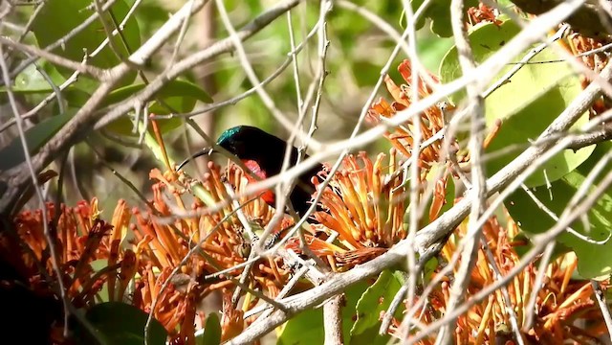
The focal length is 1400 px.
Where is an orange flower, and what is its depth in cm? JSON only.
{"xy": [408, 126], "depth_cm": 74.0}
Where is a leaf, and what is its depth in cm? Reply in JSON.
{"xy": [522, 102], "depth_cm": 72.4}
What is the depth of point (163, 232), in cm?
75.3
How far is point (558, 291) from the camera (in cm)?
74.4
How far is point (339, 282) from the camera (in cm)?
64.7
